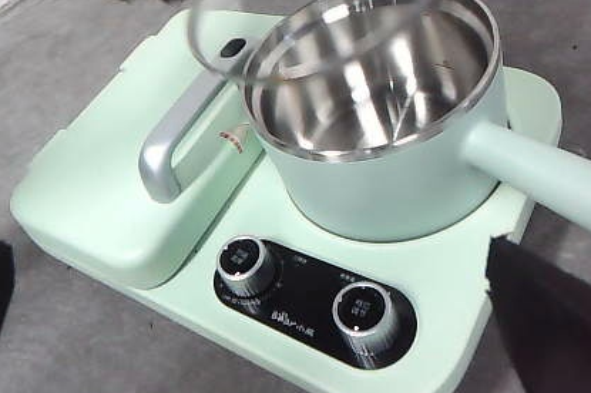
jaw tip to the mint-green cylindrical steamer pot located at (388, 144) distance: 223 mm.
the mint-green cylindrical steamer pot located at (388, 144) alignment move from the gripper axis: Right by 72 mm, then down by 67 mm.
